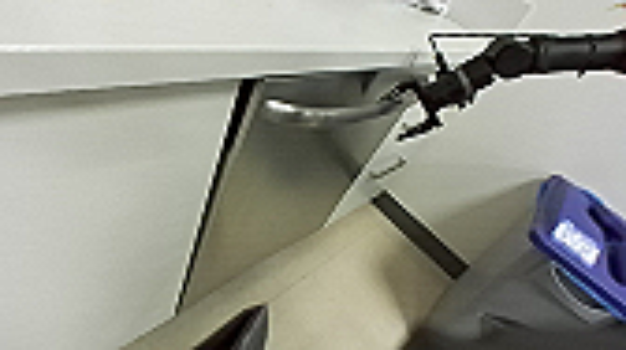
- What's the z-distance of the surface at (214, 154) from the camera?
(A) 12.1 cm
(B) 25.2 cm
(C) 5.8 cm
(D) 52.4 cm
- D
- How far off is the surface at (307, 269) from the surface at (501, 24)?
(A) 112.9 cm
(B) 172.5 cm
(C) 73.8 cm
- A
- What's the depth of the surface at (463, 83) in this frame?
(A) 64.4 cm
(B) 439.7 cm
(C) 122.2 cm
(D) 231.8 cm
- A
- In terms of distance to the camera, which is greater: the surface at (277, 307) or the surface at (285, 87)?
(A) the surface at (277, 307)
(B) the surface at (285, 87)
- A
- Give me the range from the camera to the surface at (501, 24).
(A) 171.2 cm
(B) 118.4 cm
- B
- Tell me the distance between the surface at (285, 87) and the surface at (251, 296).
(A) 18.0 cm
(B) 84.8 cm
(C) 39.1 cm
- B
- At what distance from the camera does the surface at (251, 296) appear?
(A) 112.7 cm
(B) 59.7 cm
(C) 31.6 cm
(D) 213.0 cm
- A
